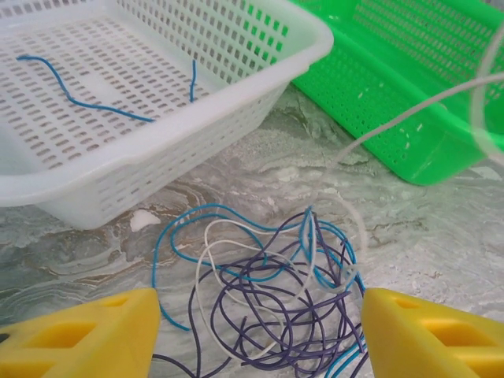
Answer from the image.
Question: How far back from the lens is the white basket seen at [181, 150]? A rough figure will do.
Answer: approximately 0.21 metres

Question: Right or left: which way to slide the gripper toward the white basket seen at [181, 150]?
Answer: left

